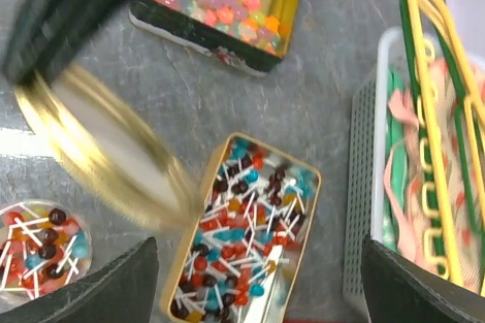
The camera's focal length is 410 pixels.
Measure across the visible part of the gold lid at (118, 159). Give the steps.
Real span ≈ 7.1 cm
Edges: (36, 76), (184, 225)
Span in the image = √((184 - 36)² + (225 - 76)²) = 210 px
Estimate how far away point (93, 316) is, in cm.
9.3
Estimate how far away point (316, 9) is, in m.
0.539
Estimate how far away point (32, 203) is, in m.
0.330
